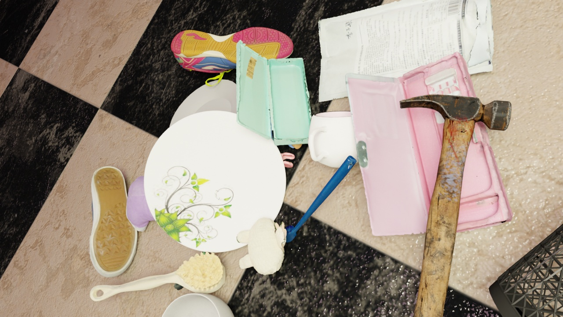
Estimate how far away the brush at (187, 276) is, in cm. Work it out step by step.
Edges: (92, 287), (225, 277)
Real span parallel to the image plane ~ 22.2 cm
Span in pixels = sqrt((225 - 92)**2 + (287 - 277)**2) = 133 px
Focal length ~ 400 px
Distance = focal length * real span / span in pixels = 400 * 22.2 / 133 = 66.8 cm
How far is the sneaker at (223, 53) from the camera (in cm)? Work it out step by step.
Edges: (172, 52), (293, 48)
Real span parallel to the image plane ~ 24.1 cm
Span in pixels = sqrt((293 - 172)**2 + (52 - 48)**2) = 121 px
Distance = focal length * real span / span in pixels = 400 * 24.1 / 121 = 79.7 cm
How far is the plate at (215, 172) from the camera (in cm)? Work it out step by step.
Edges: (143, 180), (285, 180)
Real span parallel to the image plane ~ 23.5 cm
Span in pixels = 285 - 143 = 142 px
Distance = focal length * real span / span in pixels = 400 * 23.5 / 142 = 66.2 cm
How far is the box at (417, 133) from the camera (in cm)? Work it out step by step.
Edges: (427, 64), (459, 231)
Real span parallel to the image plane ~ 22.2 cm
Span in pixels = sqrt((459 - 427)**2 + (231 - 64)**2) = 170 px
Distance = focal length * real span / span in pixels = 400 * 22.2 / 170 = 52.2 cm
